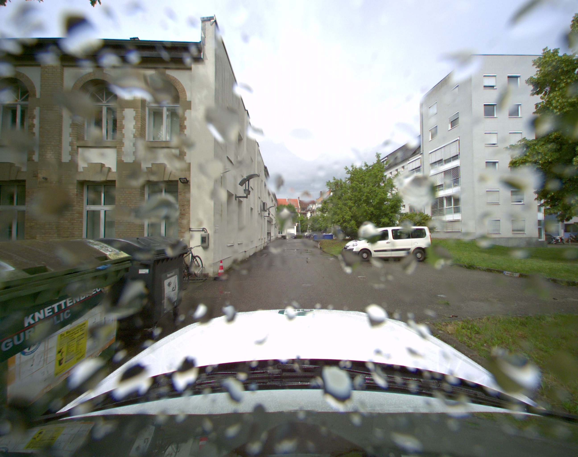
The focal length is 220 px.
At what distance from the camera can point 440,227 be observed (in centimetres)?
2729

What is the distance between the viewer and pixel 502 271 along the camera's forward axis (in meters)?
7.86

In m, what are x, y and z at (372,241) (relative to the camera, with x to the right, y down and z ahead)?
(4.37, 0.78, 11.95)

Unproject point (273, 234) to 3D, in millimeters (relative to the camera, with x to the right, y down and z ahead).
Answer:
(-3701, 1294, 39934)

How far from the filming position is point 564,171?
10.2m

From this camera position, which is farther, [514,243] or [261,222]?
[514,243]

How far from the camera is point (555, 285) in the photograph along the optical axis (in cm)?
568

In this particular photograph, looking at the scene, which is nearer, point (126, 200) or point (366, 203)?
point (126, 200)

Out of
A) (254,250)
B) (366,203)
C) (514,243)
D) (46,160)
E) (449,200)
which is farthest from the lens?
(449,200)

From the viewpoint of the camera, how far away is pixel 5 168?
23.6ft

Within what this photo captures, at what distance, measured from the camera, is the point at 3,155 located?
24.1ft

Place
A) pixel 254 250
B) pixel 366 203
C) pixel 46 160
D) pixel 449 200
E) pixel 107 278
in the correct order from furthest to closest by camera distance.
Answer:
pixel 449 200 → pixel 366 203 → pixel 254 250 → pixel 46 160 → pixel 107 278

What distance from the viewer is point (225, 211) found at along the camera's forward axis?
872cm

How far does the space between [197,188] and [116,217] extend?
2.90 m

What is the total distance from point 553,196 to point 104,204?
65.1 feet

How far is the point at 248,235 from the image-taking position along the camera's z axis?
43.2 ft

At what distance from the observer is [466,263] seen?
31.0 feet

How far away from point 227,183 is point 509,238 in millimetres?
28886

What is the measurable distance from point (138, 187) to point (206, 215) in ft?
8.37

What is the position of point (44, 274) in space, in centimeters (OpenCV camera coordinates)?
(-159, 30, 139)

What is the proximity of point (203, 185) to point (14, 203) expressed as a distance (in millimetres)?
6669

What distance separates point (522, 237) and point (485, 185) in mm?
6574

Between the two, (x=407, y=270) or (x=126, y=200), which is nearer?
(x=126, y=200)
